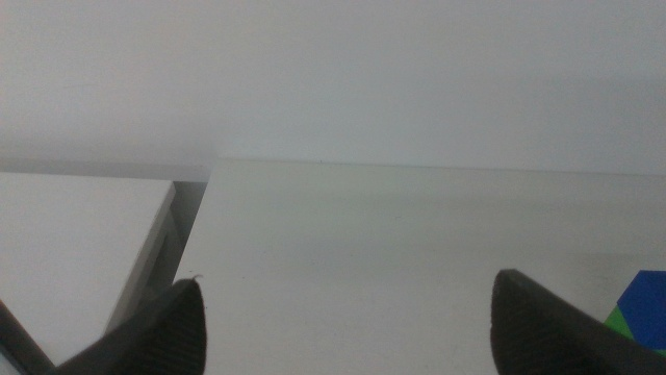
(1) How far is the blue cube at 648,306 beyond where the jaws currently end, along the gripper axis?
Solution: around 0.245 metres
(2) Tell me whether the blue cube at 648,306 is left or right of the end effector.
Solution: right
